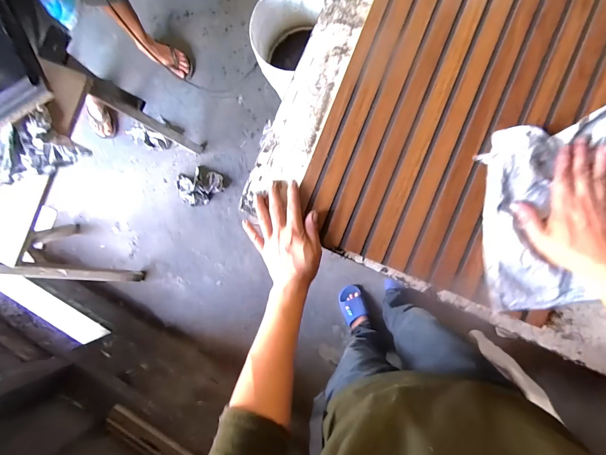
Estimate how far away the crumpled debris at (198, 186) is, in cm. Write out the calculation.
Edge pixels: (176, 187), (225, 187)
Real span ≈ 21.5 cm
Span in pixels = 225 - 176 = 49 px
Focal length ≈ 300 px
Distance = focal length * real span / span in pixels = 300 * 21.5 / 49 = 131.6 cm
